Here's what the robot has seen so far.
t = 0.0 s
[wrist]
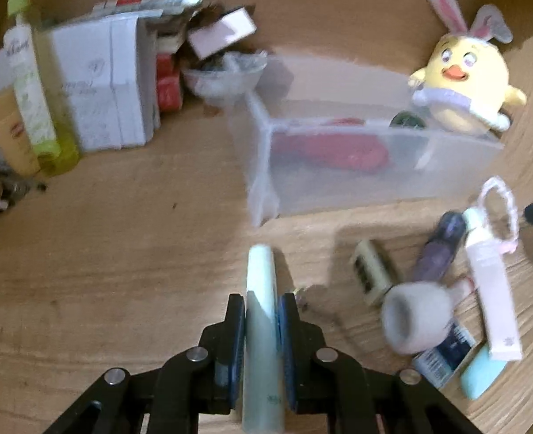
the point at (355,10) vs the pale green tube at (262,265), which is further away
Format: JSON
{"result": "point at (355,10)"}

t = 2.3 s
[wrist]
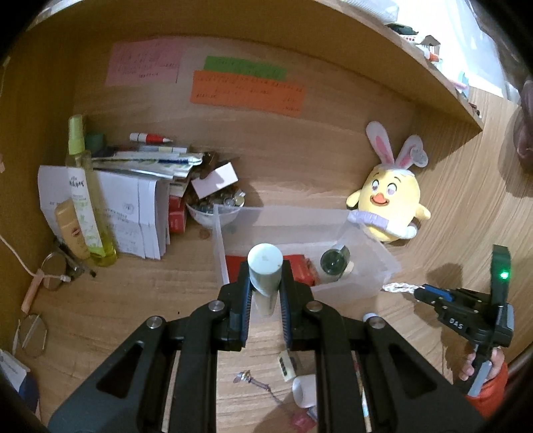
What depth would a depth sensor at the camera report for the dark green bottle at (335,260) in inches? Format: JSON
{"result_in": 11.6}

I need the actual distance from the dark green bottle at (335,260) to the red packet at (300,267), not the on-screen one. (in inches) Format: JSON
{"result_in": 2.2}

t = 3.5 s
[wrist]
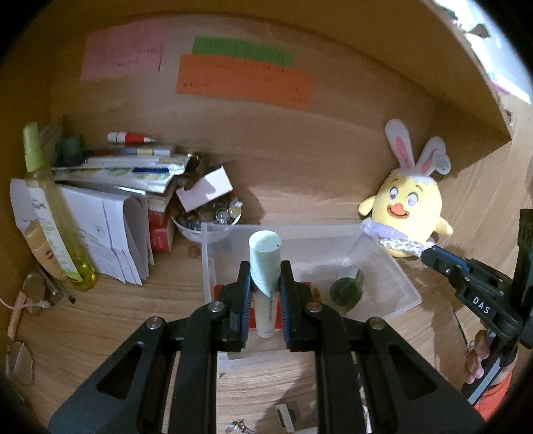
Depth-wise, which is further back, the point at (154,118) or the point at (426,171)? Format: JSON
{"result": "point at (426,171)"}

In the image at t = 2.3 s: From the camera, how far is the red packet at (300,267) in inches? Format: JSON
{"result_in": 11.4}

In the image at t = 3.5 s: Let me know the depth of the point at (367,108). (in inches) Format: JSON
{"result_in": 12.1}

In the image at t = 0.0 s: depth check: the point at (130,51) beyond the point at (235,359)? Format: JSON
{"result": true}

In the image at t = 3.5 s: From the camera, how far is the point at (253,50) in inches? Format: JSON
{"result_in": 8.8}

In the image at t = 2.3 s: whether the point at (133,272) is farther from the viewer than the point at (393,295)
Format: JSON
{"result": false}

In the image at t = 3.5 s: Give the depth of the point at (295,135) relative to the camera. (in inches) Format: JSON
{"result_in": 12.6}

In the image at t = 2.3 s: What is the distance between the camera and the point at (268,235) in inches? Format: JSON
{"result_in": 14.0}

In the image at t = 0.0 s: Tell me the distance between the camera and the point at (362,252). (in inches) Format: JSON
{"result_in": 6.1}

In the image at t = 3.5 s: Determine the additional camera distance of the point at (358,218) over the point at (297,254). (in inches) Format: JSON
{"result_in": 6.0}

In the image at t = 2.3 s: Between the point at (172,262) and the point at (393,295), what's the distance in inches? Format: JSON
{"result_in": 15.1}

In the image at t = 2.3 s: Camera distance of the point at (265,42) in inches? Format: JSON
{"result_in": 10.2}

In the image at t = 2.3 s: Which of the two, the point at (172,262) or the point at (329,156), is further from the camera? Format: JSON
{"result": "point at (329,156)"}

